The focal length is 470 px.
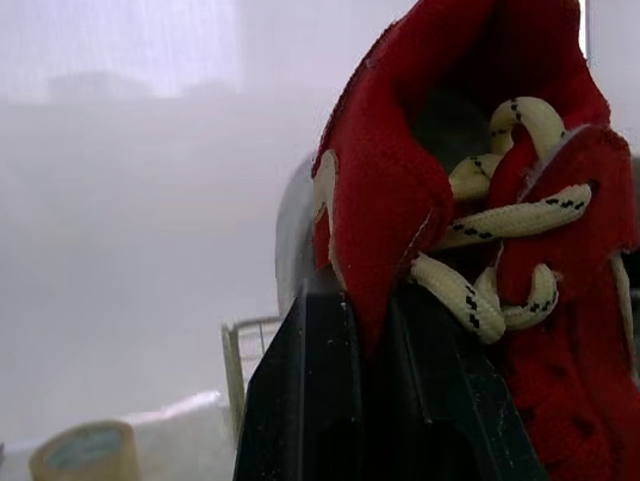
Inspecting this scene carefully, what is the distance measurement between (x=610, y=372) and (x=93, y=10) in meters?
0.571

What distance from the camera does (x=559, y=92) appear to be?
9.3 cm

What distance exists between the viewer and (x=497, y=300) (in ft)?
0.255

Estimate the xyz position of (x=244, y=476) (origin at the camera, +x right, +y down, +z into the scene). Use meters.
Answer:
(-0.009, 0.028, 0.055)

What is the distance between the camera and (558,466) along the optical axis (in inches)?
2.92

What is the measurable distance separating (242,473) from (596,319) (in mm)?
65

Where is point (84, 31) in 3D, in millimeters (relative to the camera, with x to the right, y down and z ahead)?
(-252, -223, 494)

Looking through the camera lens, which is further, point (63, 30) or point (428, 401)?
point (63, 30)

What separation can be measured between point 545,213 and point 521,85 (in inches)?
1.31

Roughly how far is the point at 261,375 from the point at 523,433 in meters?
0.034

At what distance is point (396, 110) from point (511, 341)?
0.045 meters

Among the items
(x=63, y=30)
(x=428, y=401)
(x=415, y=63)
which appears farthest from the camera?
(x=63, y=30)

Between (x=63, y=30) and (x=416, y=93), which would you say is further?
(x=63, y=30)

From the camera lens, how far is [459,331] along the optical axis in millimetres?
71

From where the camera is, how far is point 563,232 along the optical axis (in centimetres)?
8.0

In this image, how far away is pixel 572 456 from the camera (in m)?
0.075

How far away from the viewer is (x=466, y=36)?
85 millimetres

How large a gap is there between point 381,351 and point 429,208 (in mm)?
24

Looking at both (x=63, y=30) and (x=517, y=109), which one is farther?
(x=63, y=30)

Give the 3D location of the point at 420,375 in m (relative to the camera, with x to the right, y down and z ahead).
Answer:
(0.014, 0.018, 0.063)

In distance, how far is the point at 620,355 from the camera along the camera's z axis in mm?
83

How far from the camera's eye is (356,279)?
0.074 metres

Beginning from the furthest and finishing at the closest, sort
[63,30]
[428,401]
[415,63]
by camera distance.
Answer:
[63,30], [415,63], [428,401]
